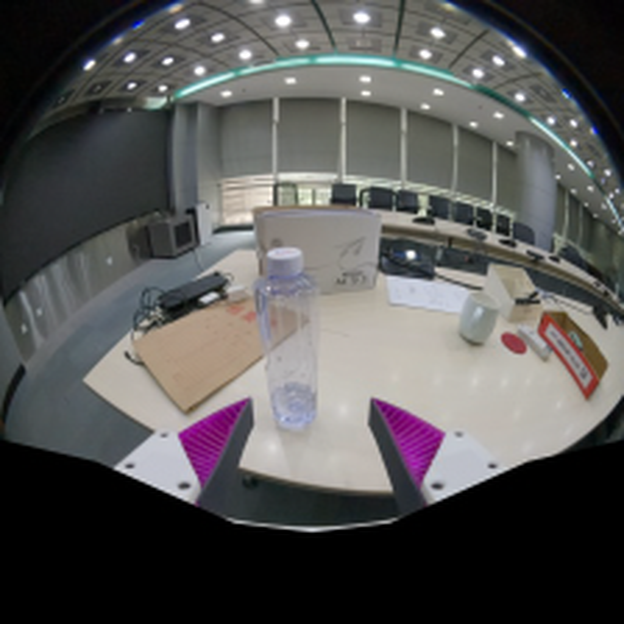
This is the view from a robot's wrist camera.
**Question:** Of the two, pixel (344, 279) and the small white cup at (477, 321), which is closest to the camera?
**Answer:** The small white cup at (477, 321).

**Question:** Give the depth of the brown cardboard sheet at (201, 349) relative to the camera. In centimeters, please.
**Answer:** 44 centimeters.

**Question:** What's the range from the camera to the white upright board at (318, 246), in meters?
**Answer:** 0.58 meters.

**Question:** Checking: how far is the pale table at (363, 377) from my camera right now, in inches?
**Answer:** 16 inches.

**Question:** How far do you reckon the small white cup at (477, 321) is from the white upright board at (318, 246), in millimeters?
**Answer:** 413 millimeters.

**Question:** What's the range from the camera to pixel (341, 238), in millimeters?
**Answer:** 587 millimeters.

